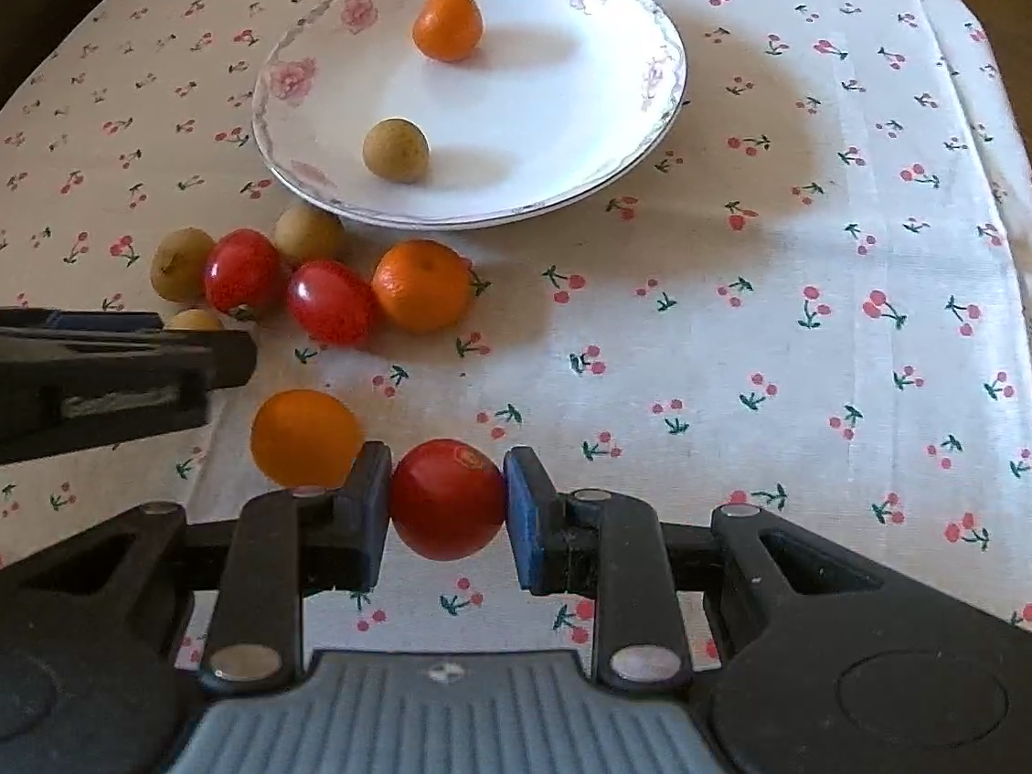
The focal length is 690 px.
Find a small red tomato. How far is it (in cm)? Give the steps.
Pixel: (445, 503)
Endpoints: (447, 439), (447, 559)
Span in pixels = 559 - 439 = 120 px
Real span ~ 2.4 cm
Depth = focal length * real span / span in pixels = 690 * 2.4 / 120 = 13.8 cm
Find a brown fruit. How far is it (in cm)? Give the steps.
Pixel: (175, 272)
Endpoints: (171, 300), (188, 227)
Span in pixels = sqrt((188 - 171)**2 + (300 - 227)**2) = 75 px
Real span ~ 2.9 cm
Depth = focal length * real span / span in pixels = 690 * 2.9 / 75 = 26.7 cm
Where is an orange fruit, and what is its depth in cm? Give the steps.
Pixel: (420, 280)
Endpoints: (384, 255), (461, 316)
Span in pixels = sqrt((461 - 384)**2 + (316 - 255)**2) = 98 px
Real span ~ 3.4 cm
Depth = focal length * real span / span in pixels = 690 * 3.4 / 98 = 23.9 cm
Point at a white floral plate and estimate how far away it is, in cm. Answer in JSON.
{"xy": [572, 82], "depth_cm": 28.9}
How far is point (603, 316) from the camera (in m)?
0.236
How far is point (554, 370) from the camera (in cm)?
23.0
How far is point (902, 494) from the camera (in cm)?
18.4
